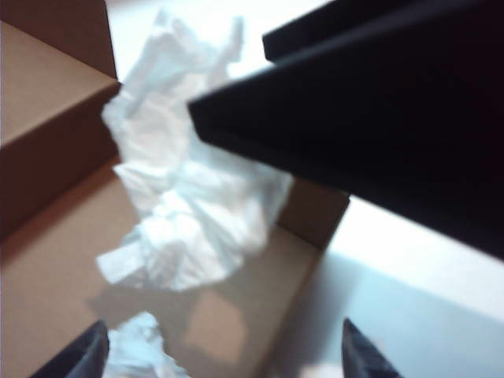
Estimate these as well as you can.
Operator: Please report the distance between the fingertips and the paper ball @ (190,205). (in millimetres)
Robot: 45 mm.
